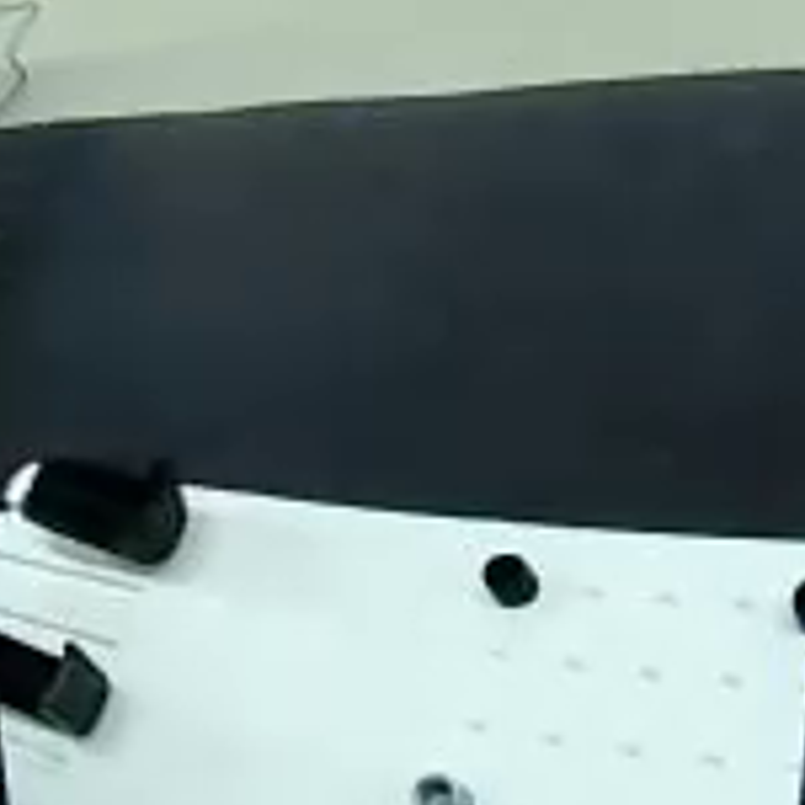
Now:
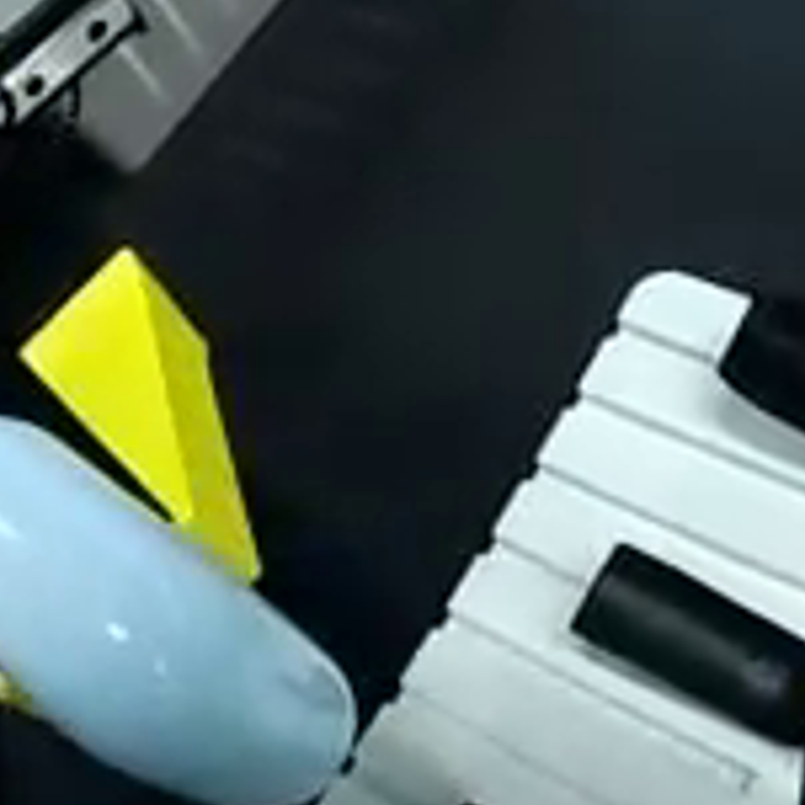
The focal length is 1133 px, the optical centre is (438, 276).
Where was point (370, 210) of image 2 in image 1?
out of view
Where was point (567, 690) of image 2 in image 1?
out of view
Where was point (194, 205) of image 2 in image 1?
out of view
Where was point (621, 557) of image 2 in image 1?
out of view
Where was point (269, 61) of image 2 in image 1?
out of view
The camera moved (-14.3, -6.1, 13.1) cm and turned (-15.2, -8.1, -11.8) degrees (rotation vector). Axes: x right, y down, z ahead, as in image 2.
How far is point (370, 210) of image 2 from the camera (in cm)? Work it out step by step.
Same point in image 1: out of view, so can't triangulate
Estimated depth ≈ 31.8 cm
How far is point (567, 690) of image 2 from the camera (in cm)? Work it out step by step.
Same point in image 1: out of view, so can't triangulate
Estimated depth ≈ 22.4 cm
